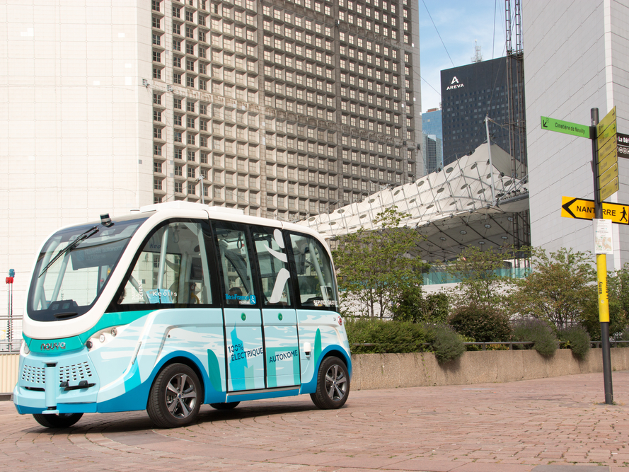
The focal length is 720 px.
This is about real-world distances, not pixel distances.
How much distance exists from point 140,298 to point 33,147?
74949mm

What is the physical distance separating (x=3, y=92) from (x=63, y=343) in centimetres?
7820

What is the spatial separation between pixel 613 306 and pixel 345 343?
23565 mm

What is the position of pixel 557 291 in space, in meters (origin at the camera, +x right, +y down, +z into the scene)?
(10.81, 2.45, 31.69)

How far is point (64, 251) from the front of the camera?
9.56 metres

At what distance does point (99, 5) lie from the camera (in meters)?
80.2

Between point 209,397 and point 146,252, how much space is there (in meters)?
2.12

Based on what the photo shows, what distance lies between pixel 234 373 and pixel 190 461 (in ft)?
11.2

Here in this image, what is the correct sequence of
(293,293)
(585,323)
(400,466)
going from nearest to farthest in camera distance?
(400,466) < (293,293) < (585,323)

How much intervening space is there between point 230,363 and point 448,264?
125 ft

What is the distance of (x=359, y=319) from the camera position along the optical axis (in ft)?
64.0

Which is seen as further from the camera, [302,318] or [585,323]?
[585,323]

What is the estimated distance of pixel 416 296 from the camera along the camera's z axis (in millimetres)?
29420

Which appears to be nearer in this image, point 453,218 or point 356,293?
point 356,293

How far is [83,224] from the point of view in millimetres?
9763

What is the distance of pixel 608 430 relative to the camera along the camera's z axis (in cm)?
800

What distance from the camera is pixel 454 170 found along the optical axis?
235 ft

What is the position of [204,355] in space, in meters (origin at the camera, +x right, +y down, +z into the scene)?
(-1.46, 1.59, 9.54)

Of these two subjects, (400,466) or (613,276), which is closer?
(400,466)

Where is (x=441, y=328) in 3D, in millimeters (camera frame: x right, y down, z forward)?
(3569, 2598, 20054)

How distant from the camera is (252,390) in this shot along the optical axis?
33.6ft

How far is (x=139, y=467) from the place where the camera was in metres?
6.28

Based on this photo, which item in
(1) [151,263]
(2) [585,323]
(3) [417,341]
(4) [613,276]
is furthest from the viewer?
(4) [613,276]
